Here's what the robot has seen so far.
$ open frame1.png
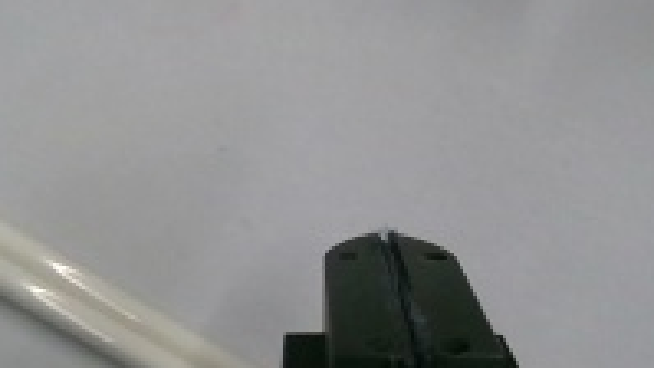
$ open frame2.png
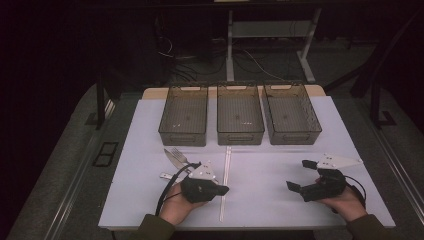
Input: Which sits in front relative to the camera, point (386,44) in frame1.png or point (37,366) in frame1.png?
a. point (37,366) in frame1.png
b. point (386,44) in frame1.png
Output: a
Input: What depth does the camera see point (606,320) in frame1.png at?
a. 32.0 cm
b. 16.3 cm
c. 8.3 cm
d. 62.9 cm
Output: b
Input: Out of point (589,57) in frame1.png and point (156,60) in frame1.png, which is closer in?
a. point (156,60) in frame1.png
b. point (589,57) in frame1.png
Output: a
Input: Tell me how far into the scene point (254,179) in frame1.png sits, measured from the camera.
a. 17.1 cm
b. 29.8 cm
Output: a
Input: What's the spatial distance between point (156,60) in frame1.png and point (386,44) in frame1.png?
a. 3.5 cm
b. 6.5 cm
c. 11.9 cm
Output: b
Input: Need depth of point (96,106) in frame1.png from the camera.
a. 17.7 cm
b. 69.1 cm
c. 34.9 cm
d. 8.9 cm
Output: a
